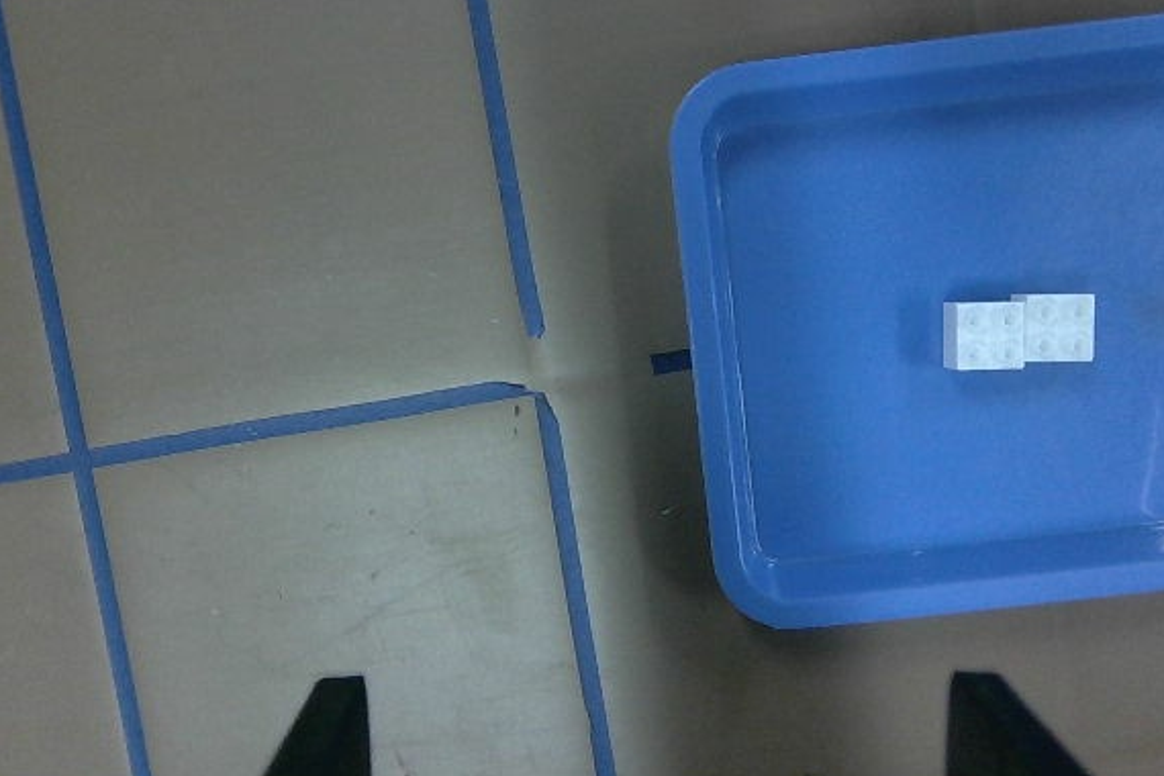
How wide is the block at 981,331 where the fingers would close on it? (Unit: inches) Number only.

1.4

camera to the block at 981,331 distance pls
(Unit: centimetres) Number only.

44.9

